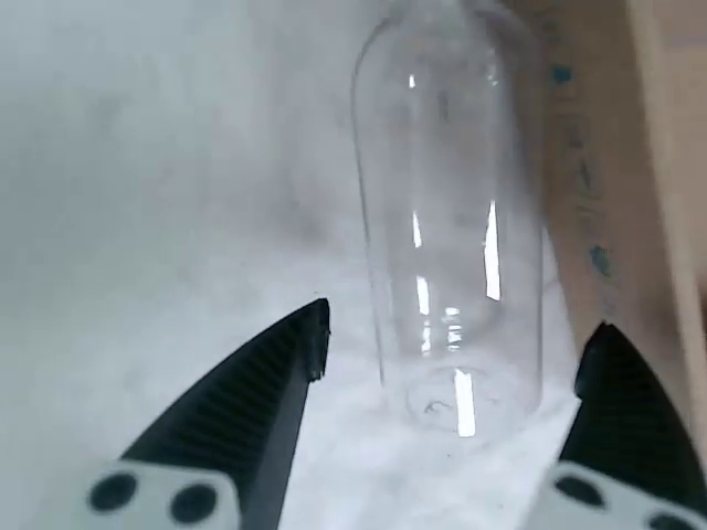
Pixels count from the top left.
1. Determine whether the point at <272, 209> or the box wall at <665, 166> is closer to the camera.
Looks like the box wall at <665, 166>.
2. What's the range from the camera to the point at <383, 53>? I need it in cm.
13.7 cm.
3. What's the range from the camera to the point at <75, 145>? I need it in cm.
13.4 cm.
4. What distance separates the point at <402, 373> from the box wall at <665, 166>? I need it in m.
approx 0.096 m
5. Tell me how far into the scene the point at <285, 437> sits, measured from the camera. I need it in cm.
The depth is 10.3 cm.
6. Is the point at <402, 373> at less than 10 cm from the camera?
No.
